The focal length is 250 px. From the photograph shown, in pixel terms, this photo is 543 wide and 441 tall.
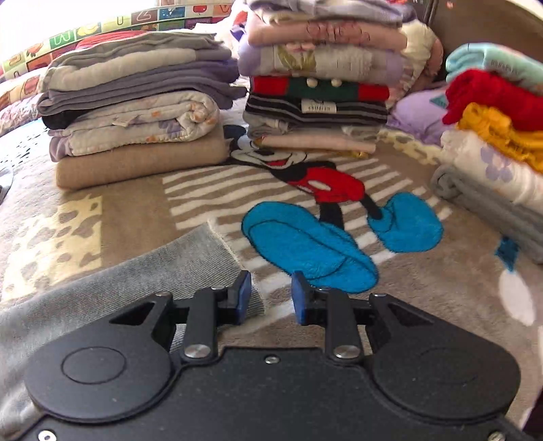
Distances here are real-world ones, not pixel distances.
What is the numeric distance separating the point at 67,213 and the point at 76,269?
107 mm

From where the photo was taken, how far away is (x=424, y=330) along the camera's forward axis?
6.3 cm

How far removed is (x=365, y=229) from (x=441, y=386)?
225 millimetres

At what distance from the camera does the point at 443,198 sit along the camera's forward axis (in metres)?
0.317

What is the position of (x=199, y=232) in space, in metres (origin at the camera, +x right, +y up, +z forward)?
(-0.068, -0.013, 0.228)

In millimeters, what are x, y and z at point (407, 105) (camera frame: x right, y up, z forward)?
(350, 293, 541)

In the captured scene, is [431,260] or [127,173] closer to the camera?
[431,260]

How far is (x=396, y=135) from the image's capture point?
0.522 meters

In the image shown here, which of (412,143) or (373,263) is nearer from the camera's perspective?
(373,263)

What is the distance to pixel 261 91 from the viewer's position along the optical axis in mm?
327

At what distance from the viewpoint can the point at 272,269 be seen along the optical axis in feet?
0.678

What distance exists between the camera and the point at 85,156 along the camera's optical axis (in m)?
0.268

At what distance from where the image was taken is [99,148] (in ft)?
0.888

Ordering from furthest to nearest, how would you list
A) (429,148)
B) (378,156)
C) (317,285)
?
(429,148)
(378,156)
(317,285)

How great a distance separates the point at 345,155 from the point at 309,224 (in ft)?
0.654

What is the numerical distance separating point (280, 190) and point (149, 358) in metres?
0.259

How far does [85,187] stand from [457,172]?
0.553m

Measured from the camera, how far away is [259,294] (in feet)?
0.612

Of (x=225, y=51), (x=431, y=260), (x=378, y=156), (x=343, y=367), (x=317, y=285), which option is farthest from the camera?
(x=378, y=156)

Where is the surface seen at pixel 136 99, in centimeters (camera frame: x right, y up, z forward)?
(-17.4, 15.3, 26.4)

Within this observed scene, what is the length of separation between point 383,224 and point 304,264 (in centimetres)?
11.1

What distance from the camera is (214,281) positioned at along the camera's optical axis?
0.604 ft

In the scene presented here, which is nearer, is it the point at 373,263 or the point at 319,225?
the point at 373,263
